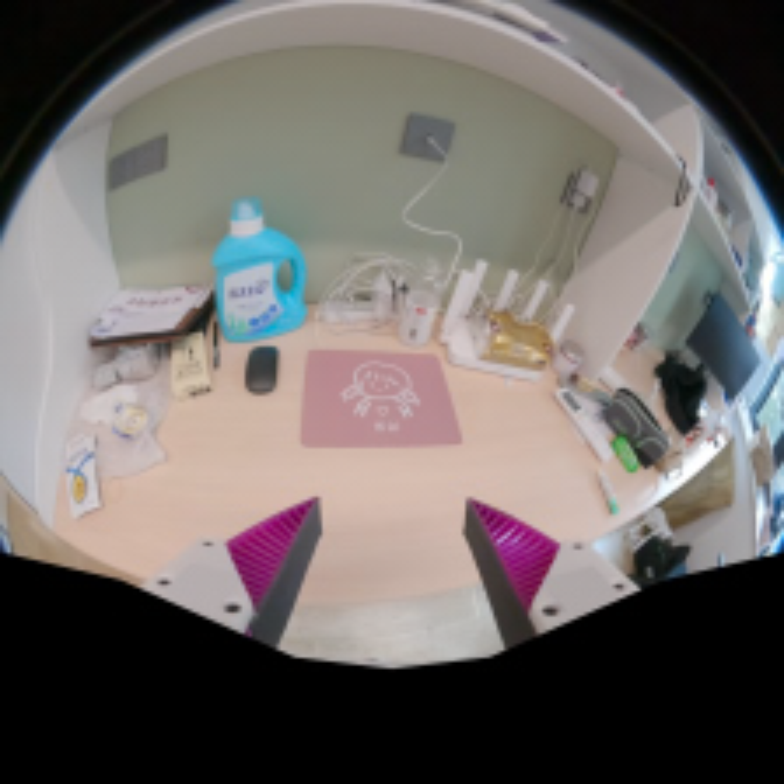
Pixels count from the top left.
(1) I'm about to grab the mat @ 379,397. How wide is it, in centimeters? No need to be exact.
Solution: Approximately 26 cm.
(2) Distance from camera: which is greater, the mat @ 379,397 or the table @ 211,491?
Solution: The mat.
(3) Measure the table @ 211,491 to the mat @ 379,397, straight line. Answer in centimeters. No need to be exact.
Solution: Approximately 32 cm.
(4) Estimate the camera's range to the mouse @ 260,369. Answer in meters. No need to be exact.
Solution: Approximately 0.49 m.
